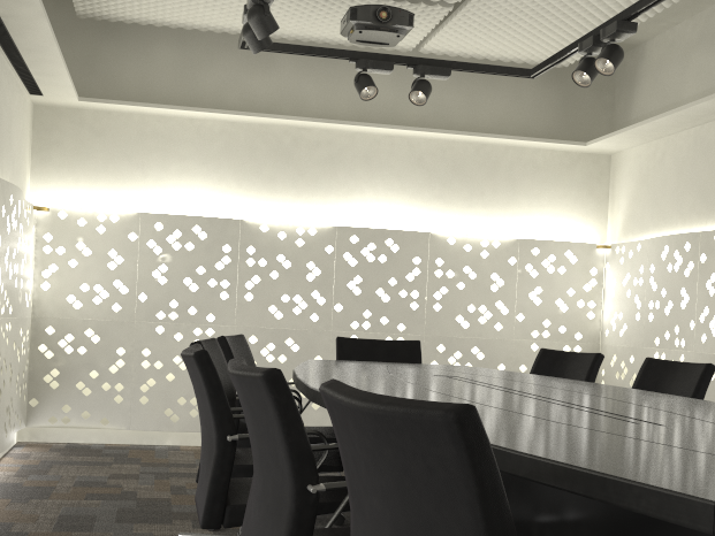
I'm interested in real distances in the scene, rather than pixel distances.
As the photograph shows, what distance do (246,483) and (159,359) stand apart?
3459 millimetres

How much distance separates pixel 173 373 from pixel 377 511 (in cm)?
480

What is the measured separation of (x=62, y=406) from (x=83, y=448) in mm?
280

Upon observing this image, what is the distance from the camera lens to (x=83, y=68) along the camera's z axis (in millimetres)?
6238

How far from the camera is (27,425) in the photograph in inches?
235

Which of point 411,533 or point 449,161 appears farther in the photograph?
point 449,161

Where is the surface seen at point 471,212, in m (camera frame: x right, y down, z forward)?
(0.74, -0.36, 6.67)

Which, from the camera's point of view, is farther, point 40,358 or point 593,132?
point 593,132

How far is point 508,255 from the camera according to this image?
6566mm

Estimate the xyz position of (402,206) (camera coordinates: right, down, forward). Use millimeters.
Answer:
(288, -392, 6584)

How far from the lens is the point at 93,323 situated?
6.03 m

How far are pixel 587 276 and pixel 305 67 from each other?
7.40 feet

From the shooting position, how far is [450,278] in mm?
6485

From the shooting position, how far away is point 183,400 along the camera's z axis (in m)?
6.27

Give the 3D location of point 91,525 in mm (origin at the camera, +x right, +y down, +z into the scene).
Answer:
(-1024, 991, 3884)

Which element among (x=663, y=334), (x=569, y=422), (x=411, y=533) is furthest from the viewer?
(x=663, y=334)

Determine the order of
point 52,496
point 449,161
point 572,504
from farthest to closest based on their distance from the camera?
point 449,161 → point 52,496 → point 572,504

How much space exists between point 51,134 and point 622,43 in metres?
3.58

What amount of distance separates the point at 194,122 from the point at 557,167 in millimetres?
2383

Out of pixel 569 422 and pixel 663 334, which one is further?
pixel 663 334

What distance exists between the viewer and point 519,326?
656 centimetres

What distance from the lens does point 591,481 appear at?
143cm

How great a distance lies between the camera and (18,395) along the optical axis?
5.65 metres
